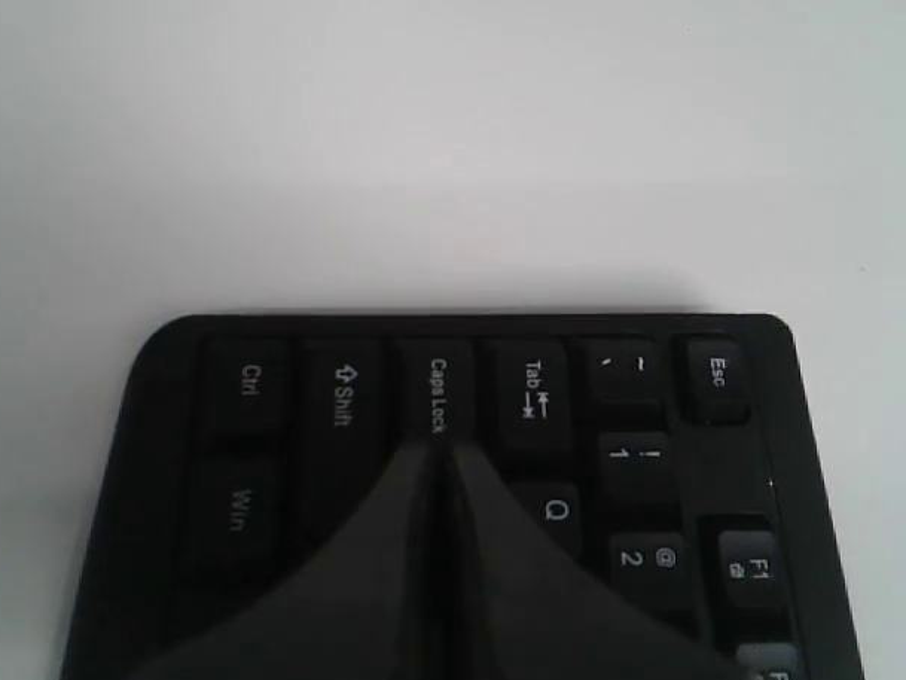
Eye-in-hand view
sideways and up-down TCP shift to the keyboard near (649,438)	1.6 in right; 0.1 in up
Tool tip up/down in camera frame to the key near (438,380)	up
